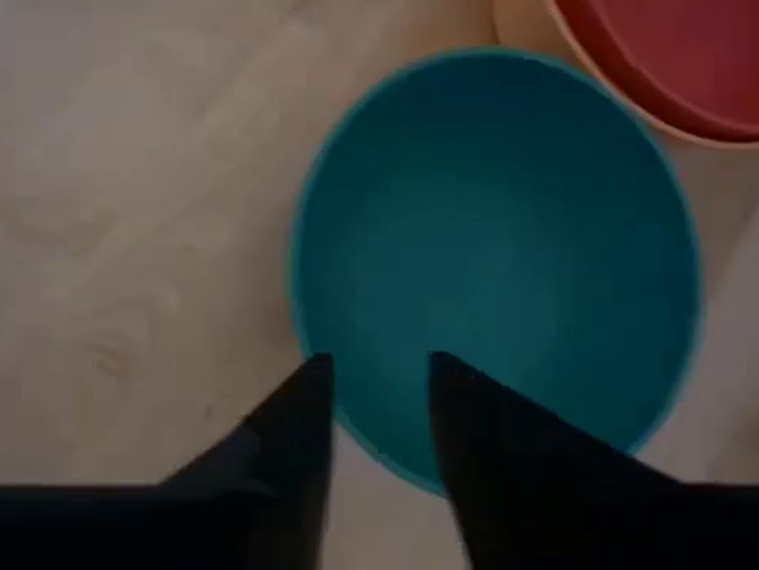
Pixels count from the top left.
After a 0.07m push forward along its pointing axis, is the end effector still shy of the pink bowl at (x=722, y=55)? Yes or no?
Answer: yes
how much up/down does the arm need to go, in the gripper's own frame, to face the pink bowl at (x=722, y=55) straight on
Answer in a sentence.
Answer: That's 0.071m up, gripper frame.
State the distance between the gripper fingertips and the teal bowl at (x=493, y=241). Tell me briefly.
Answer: 0.127m in a straight line.
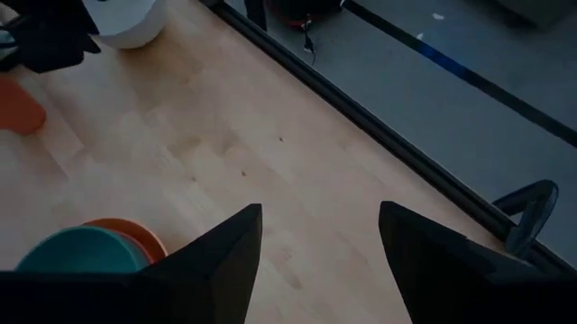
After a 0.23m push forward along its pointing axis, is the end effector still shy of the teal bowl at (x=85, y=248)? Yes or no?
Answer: no
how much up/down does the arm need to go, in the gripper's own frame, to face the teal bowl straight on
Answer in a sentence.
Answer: That's 0.145m down, gripper frame.
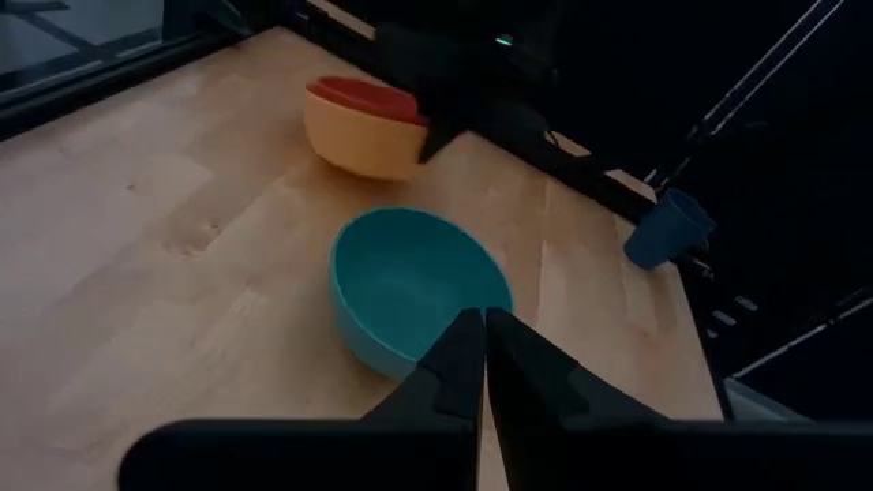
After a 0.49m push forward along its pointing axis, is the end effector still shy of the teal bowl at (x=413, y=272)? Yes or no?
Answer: no
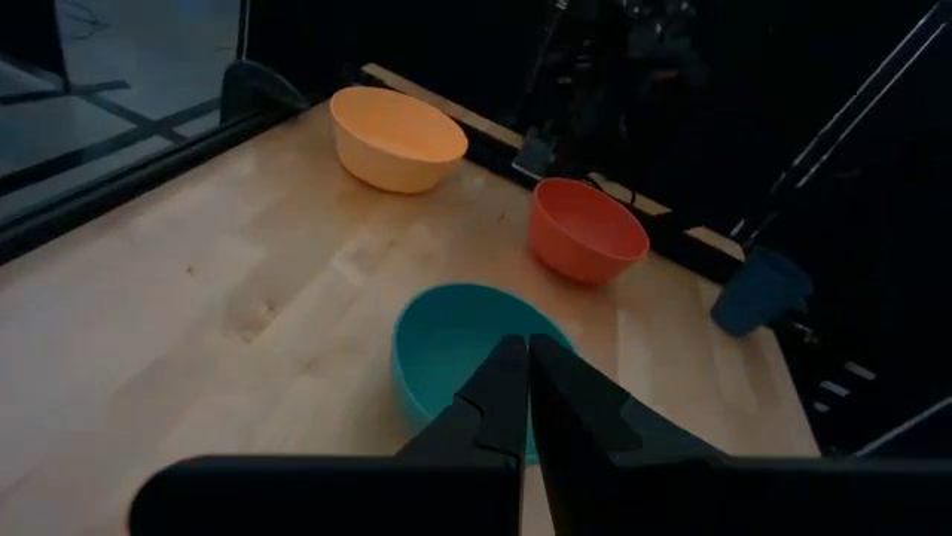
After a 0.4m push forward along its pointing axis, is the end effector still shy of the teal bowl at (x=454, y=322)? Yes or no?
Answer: no
